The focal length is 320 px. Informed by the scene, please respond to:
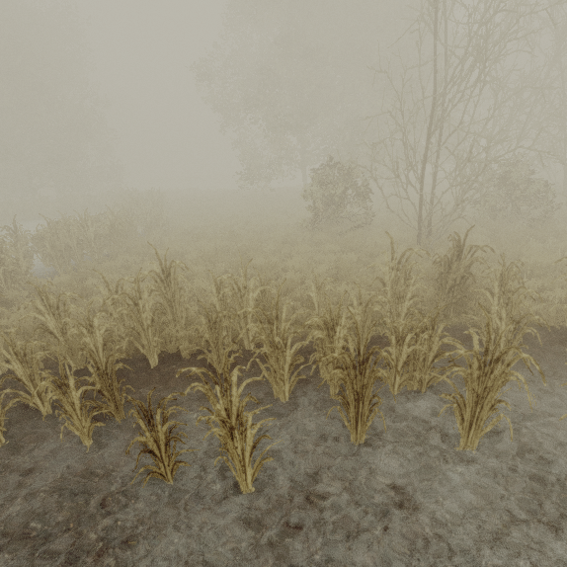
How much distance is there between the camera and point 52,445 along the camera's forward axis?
430 cm

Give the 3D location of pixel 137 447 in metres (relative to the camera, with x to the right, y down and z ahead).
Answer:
(-1.95, 2.21, 4.19)

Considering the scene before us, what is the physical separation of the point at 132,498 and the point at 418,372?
3918 mm

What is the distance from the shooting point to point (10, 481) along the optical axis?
3844mm

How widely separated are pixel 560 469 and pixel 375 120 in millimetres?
25960

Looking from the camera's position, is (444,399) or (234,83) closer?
(444,399)

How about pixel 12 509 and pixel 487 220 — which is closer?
pixel 12 509

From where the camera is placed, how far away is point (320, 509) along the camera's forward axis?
3.34 metres

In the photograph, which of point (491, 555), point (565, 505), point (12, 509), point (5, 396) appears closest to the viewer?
point (491, 555)

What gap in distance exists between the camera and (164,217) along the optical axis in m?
17.0

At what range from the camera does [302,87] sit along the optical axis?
21224 mm

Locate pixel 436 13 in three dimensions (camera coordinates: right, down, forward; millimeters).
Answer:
(4014, -7094, 8477)

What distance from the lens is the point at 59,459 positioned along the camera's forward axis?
4.09 m

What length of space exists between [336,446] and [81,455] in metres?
3.36

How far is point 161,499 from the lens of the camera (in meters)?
3.53

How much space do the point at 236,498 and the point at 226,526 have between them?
0.30 m

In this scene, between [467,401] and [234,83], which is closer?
[467,401]

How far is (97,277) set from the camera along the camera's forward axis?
372 inches

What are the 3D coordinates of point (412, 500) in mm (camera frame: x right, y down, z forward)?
(1396, 2350, 3369)

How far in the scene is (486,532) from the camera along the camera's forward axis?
3044 millimetres

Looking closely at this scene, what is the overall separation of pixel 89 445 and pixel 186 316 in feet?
9.50

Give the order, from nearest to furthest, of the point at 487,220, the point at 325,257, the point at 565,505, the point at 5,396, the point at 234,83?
1. the point at 565,505
2. the point at 5,396
3. the point at 325,257
4. the point at 487,220
5. the point at 234,83
